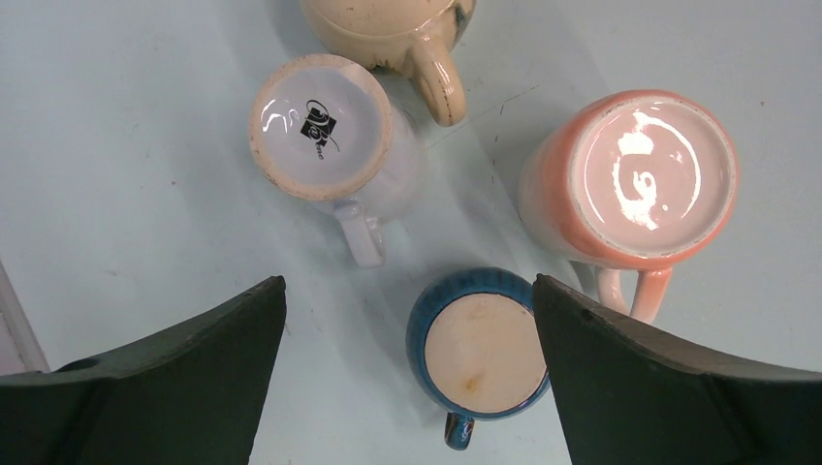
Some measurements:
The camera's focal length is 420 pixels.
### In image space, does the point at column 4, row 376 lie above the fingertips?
no

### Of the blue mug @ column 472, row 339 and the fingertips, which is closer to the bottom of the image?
the blue mug @ column 472, row 339

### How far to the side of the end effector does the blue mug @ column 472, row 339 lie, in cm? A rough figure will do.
right: 3

